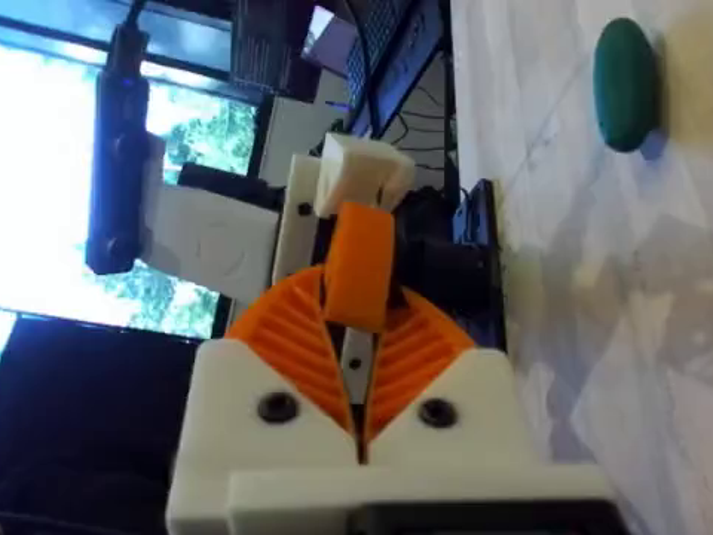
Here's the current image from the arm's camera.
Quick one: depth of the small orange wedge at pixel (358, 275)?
18.2 cm
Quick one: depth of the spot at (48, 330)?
181.8 cm
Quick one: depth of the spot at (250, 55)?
208.0 cm
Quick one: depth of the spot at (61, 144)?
288.0 cm
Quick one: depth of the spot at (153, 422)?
170.9 cm
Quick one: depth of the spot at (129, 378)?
179.3 cm
